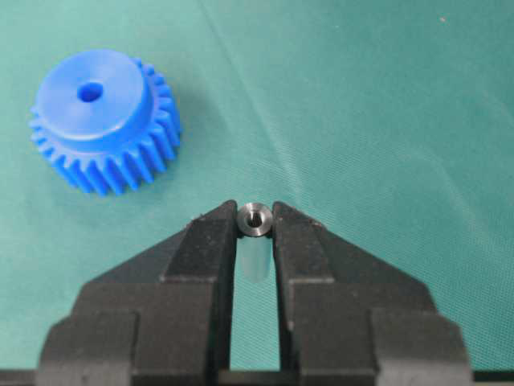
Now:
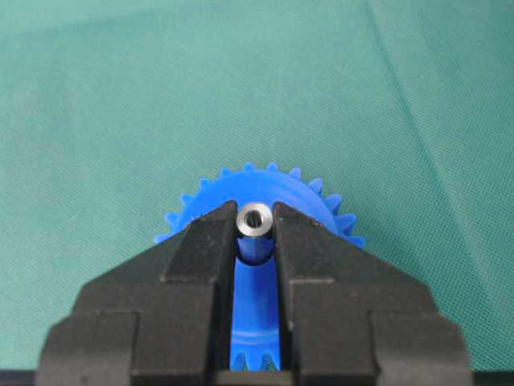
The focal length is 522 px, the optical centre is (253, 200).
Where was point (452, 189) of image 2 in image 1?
[241, 63]
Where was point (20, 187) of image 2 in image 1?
out of view
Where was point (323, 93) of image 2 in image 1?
[154, 19]
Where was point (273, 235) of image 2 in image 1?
on the gripper
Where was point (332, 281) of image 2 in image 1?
on the gripper
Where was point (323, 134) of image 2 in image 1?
[154, 44]
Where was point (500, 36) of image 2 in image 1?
out of view
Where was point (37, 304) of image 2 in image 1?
out of view
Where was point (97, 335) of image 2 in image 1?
on the gripper
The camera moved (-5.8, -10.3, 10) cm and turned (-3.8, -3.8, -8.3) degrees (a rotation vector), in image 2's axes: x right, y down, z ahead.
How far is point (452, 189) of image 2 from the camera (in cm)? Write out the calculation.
In image 1: (241, 63)
Lens distortion: small
Corrected for the turn = (241, 63) rotated by (3.8, 3.8, 8.3) degrees = (299, 27)
Disparity in y = 27 − 189 = -162 px
Pixels from centre = 27 − 200 = -173 px
Depth = (focal length × move down − pixels from centre × move ahead) ÷ disparity = (522 × (-10.3) − (-173) × 10) ÷ (-162) = (-5376.6 − (-1730)) ÷ (-162) = -3646.6 ÷ (-162) = 22.5 cm
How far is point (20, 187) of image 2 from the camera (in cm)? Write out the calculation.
In image 1: out of view, so can't triangulate
Estimated depth ≈ 24.5 cm
